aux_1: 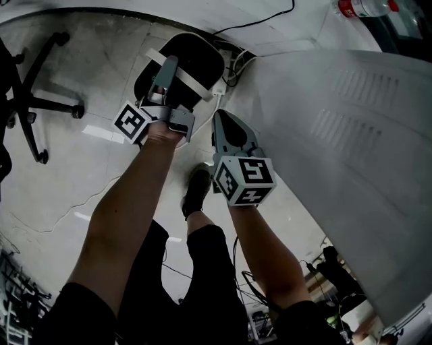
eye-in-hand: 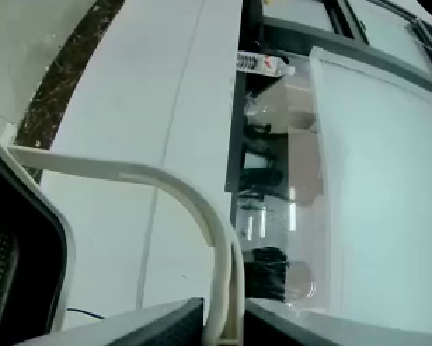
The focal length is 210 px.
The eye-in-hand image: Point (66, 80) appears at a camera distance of 35 centimeters.
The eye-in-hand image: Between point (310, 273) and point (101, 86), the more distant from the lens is point (310, 273).
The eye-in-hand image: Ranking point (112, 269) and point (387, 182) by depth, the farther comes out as point (387, 182).
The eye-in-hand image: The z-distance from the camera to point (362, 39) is 92 centimeters.
